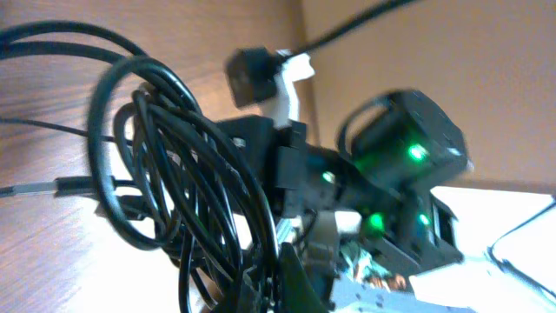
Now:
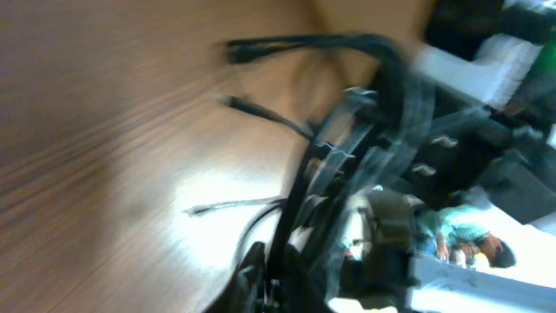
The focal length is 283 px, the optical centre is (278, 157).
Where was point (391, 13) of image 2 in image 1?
[365, 58]
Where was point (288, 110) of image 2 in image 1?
hidden
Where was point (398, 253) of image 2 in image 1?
[326, 274]
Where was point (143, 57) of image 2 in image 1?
[133, 32]
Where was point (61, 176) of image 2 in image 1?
[15, 130]
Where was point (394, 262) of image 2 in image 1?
[321, 281]
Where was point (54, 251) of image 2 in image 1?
out of view
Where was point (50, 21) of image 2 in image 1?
out of view
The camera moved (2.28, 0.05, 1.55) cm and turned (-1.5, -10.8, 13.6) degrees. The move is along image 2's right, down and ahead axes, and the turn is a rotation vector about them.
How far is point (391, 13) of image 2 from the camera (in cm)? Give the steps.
Same point in image 1: (365, 58)
Lens distortion: small
Corrected for the turn = (365, 58) rotated by (1.5, 10.8, -13.6) degrees = (399, 16)
Shift in x = 399 - 391 = 8 px, too small to triangulate
Depth by eye ≈ 70.3 cm
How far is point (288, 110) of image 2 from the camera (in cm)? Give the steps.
Same point in image 1: hidden, so can't triangulate
Depth by eye ≈ 53.5 cm
